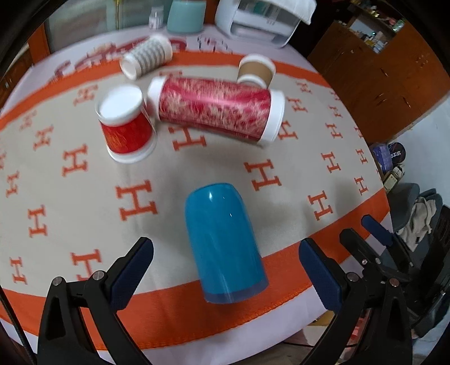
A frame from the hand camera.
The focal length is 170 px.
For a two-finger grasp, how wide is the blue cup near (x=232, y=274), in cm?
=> I'd put it at 5.6cm.
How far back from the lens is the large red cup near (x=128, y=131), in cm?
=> Roughly 15.5cm.
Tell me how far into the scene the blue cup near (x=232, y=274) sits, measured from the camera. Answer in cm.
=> I'd estimate 12.5cm.
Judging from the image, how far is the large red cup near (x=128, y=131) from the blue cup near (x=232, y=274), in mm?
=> 170mm
